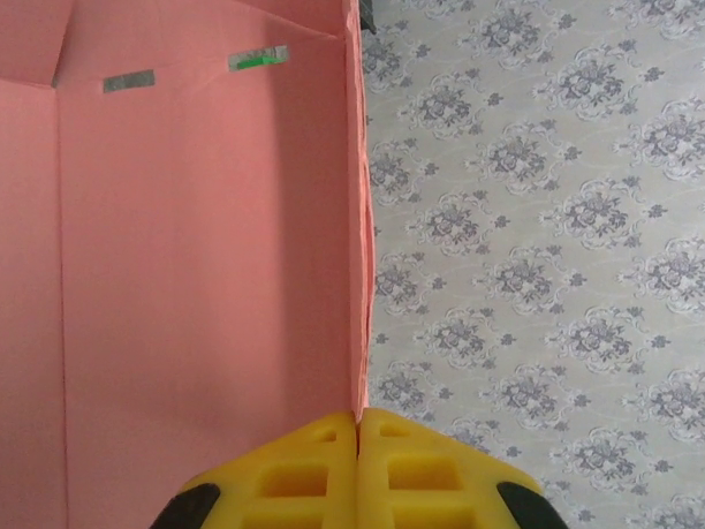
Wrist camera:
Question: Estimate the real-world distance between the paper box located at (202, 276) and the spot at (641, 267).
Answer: 39.3 cm

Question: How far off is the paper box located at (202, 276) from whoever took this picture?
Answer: 15.6 cm

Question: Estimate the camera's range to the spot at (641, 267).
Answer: 39.8 cm

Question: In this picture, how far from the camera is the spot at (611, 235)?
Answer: 40.4 cm

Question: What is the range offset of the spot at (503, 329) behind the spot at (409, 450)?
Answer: 37.0 cm

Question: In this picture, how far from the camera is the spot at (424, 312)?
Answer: 46.8 cm

